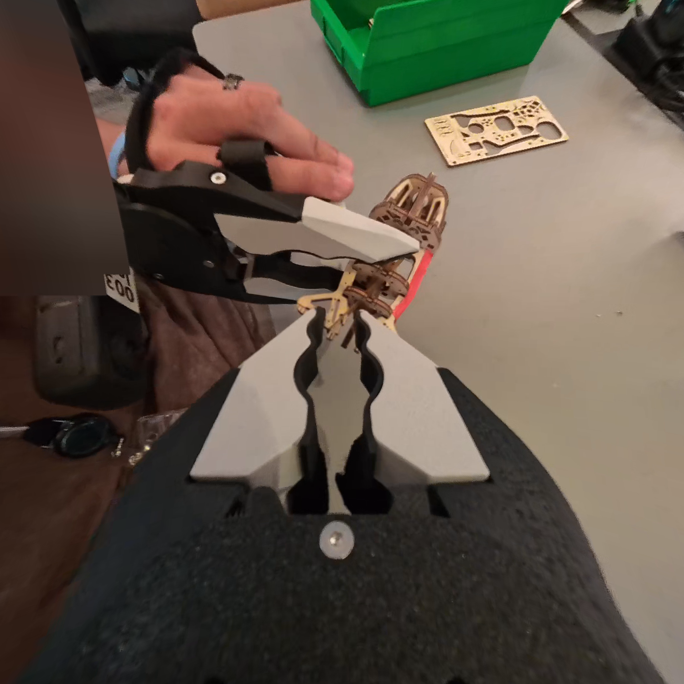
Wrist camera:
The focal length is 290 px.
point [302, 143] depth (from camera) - 14 cm
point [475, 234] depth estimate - 33 cm
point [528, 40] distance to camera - 39 cm
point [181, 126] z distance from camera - 14 cm
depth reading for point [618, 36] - 45 cm
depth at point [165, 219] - 13 cm
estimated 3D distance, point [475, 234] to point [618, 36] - 46 cm
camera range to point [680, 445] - 25 cm
